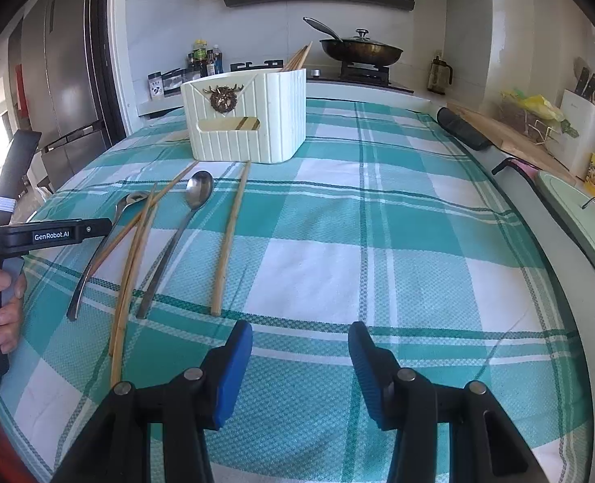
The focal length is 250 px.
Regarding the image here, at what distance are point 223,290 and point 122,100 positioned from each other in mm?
949

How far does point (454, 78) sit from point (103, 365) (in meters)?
1.321

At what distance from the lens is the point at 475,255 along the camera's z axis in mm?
194

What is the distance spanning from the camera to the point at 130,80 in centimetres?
62.7

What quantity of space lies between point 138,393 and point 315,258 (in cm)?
15.6

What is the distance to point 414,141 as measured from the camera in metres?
0.416

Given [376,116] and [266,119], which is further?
[376,116]

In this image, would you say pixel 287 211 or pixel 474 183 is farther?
pixel 474 183

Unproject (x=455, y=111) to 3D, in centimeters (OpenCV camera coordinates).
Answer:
(36.3, -31.1, 43.6)

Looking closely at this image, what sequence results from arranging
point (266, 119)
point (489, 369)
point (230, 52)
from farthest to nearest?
point (230, 52) > point (266, 119) > point (489, 369)

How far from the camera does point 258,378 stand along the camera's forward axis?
0.125m

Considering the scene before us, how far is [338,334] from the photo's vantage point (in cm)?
14.7

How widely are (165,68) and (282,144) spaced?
994 millimetres

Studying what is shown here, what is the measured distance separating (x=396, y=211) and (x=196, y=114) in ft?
0.934

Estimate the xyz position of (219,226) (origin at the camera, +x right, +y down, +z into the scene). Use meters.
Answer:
(-0.073, -0.015, 0.226)

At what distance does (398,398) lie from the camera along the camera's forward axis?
0.208ft

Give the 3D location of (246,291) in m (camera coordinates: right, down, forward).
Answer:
(-0.037, 0.035, 0.172)

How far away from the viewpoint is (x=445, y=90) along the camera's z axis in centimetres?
84.8

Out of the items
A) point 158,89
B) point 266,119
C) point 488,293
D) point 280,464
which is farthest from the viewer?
point 158,89

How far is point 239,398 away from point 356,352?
72 millimetres

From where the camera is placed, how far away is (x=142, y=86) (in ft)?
2.310

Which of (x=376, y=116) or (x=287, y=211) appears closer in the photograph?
(x=287, y=211)

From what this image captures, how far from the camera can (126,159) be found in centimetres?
39.8
